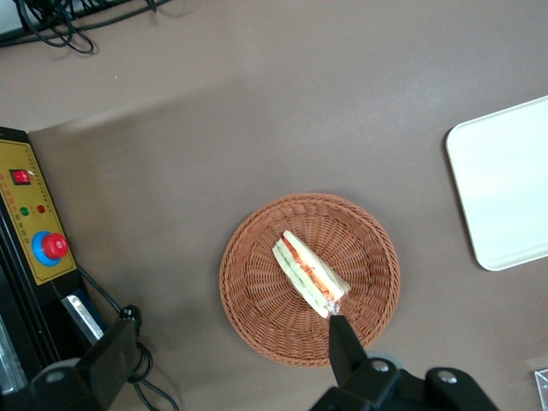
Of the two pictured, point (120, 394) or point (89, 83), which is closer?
point (89, 83)

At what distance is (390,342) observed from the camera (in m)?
0.602

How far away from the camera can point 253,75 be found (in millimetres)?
561

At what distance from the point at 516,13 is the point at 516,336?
0.552 metres

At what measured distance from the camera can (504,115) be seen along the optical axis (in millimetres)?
553

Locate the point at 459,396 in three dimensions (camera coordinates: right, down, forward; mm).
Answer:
(50, 51, 90)

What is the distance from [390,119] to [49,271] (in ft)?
1.987

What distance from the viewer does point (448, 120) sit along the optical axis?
559mm

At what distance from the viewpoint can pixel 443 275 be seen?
1.927ft

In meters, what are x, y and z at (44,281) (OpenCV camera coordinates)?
(-0.352, 0.108, 0.499)

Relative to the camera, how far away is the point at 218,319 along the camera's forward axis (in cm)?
60.7

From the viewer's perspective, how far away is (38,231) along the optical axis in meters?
0.523

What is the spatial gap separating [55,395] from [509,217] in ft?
2.194

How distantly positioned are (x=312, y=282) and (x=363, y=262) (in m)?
0.127

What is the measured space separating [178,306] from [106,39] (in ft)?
1.578

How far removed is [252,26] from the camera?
1.814 feet

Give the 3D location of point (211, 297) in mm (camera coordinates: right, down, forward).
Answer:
(-119, 159, 603)

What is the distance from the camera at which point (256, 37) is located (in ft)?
1.819

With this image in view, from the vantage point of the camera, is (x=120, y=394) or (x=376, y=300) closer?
(x=376, y=300)

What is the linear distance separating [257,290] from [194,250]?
13.3 centimetres
